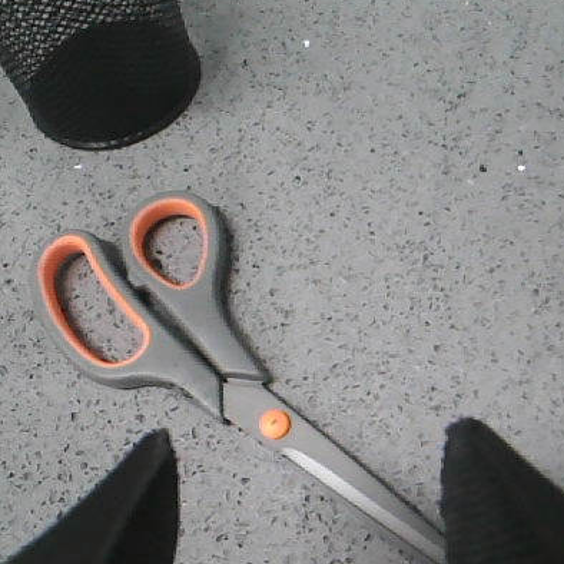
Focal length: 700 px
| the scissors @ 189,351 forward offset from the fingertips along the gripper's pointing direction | 12.6 cm |
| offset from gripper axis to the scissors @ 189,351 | left 4.3 cm, down 3.7 cm |
